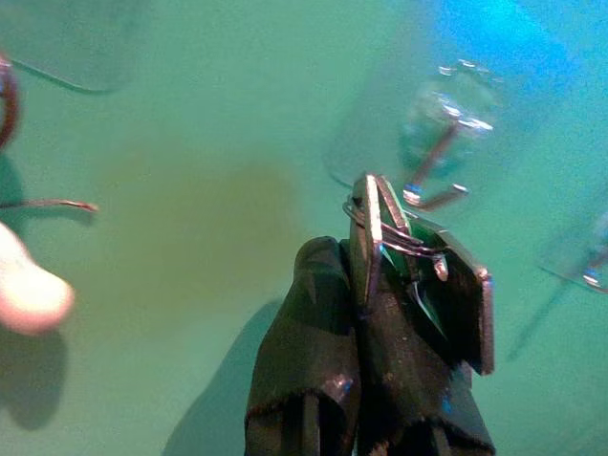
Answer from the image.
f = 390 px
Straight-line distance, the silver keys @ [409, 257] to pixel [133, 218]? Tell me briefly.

Approximately 84mm.

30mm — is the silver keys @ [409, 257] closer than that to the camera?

Nope

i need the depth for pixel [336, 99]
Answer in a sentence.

I'd say 114mm.

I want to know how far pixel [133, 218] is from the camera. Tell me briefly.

About 118mm from the camera.

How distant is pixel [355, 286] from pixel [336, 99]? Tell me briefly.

About 63mm apart.

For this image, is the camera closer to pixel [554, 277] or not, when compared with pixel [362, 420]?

Nope

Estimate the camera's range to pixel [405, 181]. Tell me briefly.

Close to 128mm.

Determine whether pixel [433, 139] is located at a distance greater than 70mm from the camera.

Yep

